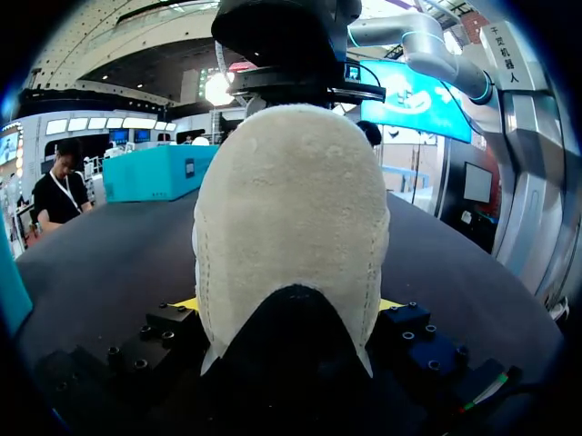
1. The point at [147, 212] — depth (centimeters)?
33.2cm.
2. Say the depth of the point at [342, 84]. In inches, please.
4.2in.
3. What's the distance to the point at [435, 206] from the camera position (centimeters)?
147.8cm.
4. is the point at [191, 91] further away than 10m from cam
No.
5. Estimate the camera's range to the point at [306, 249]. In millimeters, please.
55mm.
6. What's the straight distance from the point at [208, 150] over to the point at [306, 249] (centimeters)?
67.0cm.
